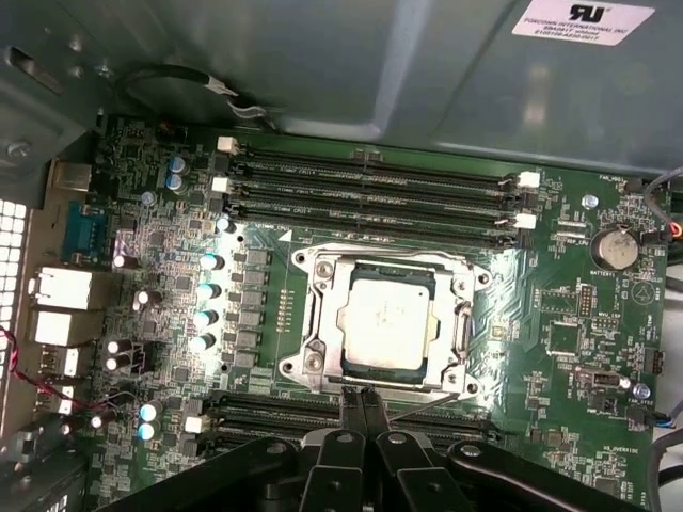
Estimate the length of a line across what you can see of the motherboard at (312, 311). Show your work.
Real size ≈ 29.1 cm
Opposite edges: (106, 312), (662, 310)
Size in pixels = √((662 − 106)² + (312 − 310)²) = 556 px
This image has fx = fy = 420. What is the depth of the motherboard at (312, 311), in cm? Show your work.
Depth = focal length × real size ÷ size in pixels = 420 × 29.1 ÷ 556 = 22.0 cm
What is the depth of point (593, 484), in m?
0.216
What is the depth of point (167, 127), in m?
0.209
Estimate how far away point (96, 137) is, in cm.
21.9
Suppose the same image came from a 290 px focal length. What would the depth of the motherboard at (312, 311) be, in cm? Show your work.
Depth = focal length × real size ÷ size in pixels = 290 × 29.1 ÷ 556 = 15.2 cm
